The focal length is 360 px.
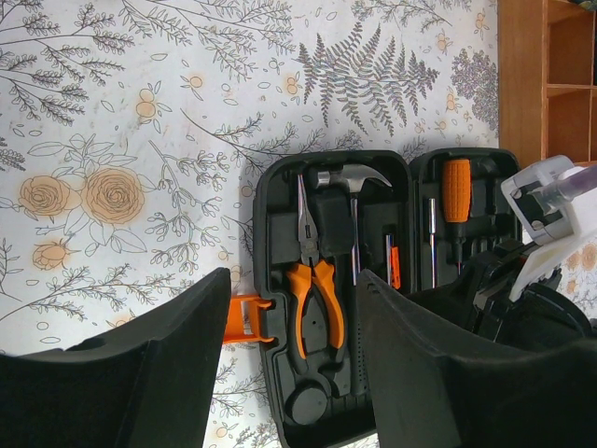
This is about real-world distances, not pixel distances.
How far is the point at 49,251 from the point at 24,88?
104 mm

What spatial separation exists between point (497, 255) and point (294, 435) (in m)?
0.222

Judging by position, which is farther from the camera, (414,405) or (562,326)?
(562,326)

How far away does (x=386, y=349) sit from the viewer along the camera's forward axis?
97 millimetres

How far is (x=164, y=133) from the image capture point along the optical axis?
0.856 feet

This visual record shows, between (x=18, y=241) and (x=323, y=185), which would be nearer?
(x=18, y=241)

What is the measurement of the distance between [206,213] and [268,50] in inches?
5.45

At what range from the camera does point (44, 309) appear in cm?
23.9

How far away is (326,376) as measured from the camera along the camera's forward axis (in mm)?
320

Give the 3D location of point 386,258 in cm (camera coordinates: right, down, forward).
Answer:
(7.7, 2.6, 32.5)

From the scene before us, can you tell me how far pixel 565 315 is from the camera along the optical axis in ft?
0.664

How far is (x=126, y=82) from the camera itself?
24.8 centimetres

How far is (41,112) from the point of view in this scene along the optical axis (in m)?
0.229

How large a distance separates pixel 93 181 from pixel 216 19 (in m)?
0.149

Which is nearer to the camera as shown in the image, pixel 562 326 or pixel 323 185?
pixel 562 326

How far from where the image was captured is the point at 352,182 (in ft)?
0.995

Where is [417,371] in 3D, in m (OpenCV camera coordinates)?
(0.024, 0.029, 0.073)
